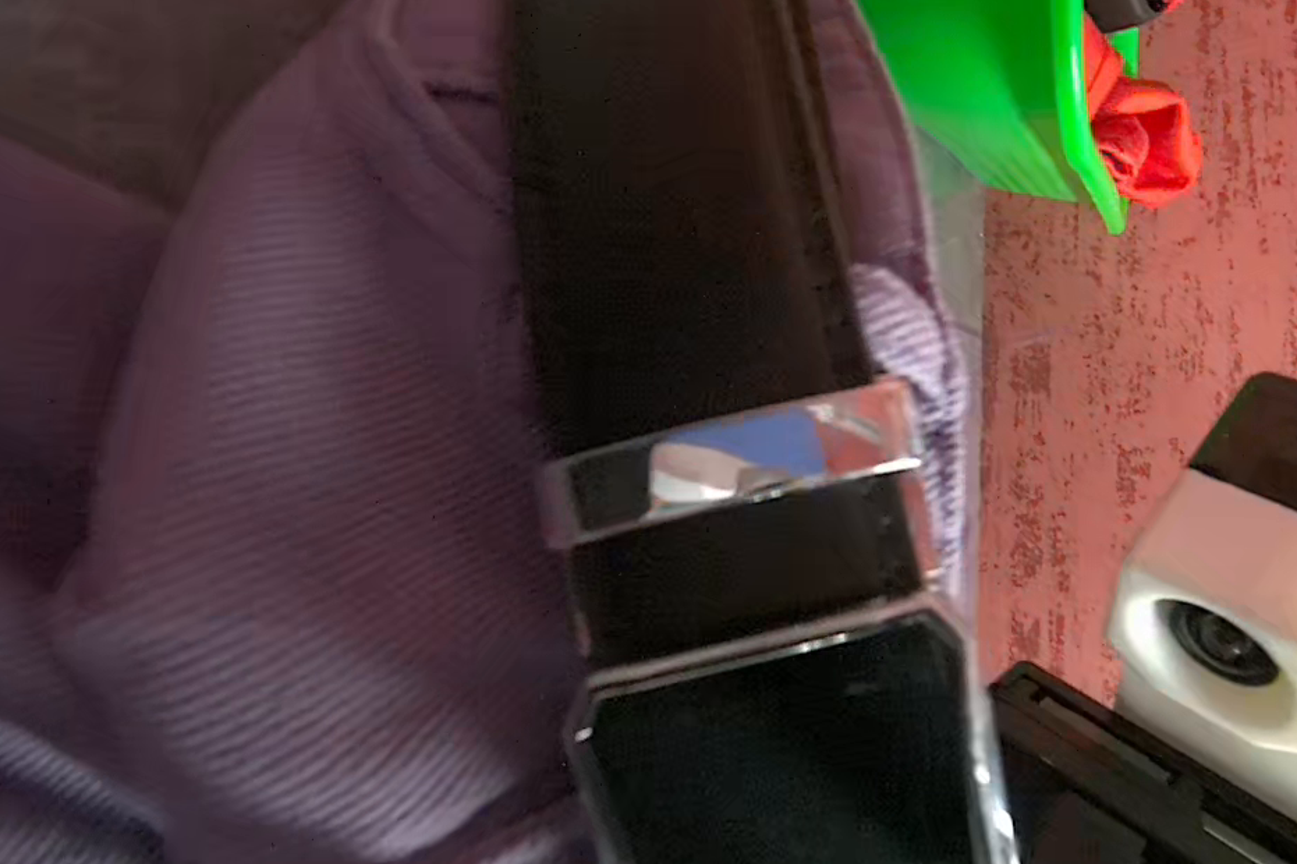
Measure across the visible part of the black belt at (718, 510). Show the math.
Real size: about 3.7 cm
Edge pixels: (561, 550), (918, 461)
Size in pixels = sqrt((918 - 561)^2 + (550 - 461)^2) = 368 px
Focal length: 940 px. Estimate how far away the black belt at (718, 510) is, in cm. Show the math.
Depth = focal length * real size / size in pixels = 940 * 3.7 / 368 = 9.5 cm
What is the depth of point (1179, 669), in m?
0.168
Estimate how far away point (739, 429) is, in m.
0.096
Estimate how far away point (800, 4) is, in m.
0.119
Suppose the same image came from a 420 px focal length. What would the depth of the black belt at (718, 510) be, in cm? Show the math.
Depth = focal length * real size / size in pixels = 420 * 3.7 / 368 = 4.2 cm
